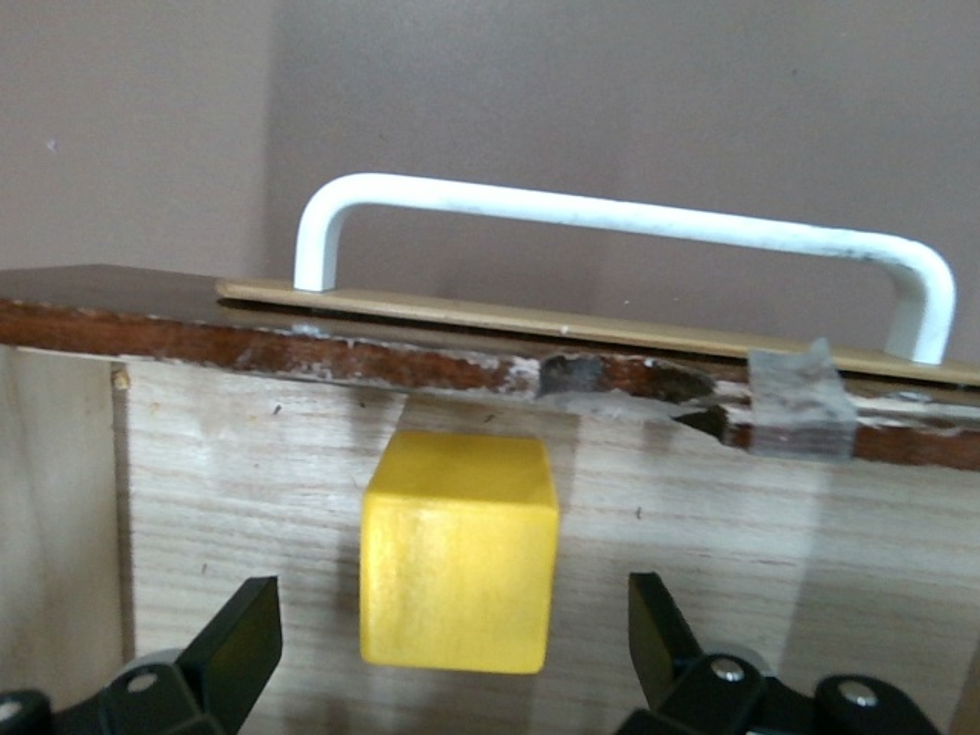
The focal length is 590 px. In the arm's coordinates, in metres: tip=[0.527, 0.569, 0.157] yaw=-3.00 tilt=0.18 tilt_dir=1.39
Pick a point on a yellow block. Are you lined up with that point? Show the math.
Yellow block: at (457, 552)
Spot straight below the gripper: (454, 585)
Error right in the picture ≈ 0.003 m
Error up in the picture ≈ 0.023 m
Picture right, in the arm's axes = (cos(yaw), sin(yaw)) = (cos(-3.00), sin(-3.00)) = (-0.990, -0.141)
Picture up, in the arm's axes = (-sin(yaw), cos(yaw)) = (0.141, -0.990)
Move = error right × picture right + error up × picture up = 0.003 × (-0.990, -0.141) + 0.023 × (0.141, -0.990) = (0.000, -0.023) m
Goal = tip + move = (0.527, 0.569) + (0.000, -0.023) = (0.527, 0.546) m
Length of the move = √(0.000² + (-0.023)²) = 0.023 m
Lined up (within 0.02 m)? 0.023 ≥ 0.02, so no
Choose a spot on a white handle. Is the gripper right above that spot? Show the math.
White handle: at (613, 224)
Spot straight below the gripper: (454, 585)
Error right in the picture ≈ 0.040 m
Error up in the picture ≈ 0.096 m
Picture right, in the arm's axes = (cos(yaw), sin(yaw)) = (cos(-3.00), sin(-3.00)) = (-0.990, -0.141)
Picture up, in the arm's axes = (-sin(yaw), cos(yaw)) = (0.141, -0.990)
Move = error right × picture right + error up × picture up = 0.040 × (-0.990, -0.141) + 0.096 × (0.141, -0.990) = (-0.026, -0.101) m
Goal = tip + move = (0.527, 0.569) + (-0.026, -0.101) = (0.501, 0.468) m
Length of the move = √((-0.026)² + (-0.101)²) = 0.104 m
Lined up (within 0.02 m)? 0.104 ≥ 0.02, so no
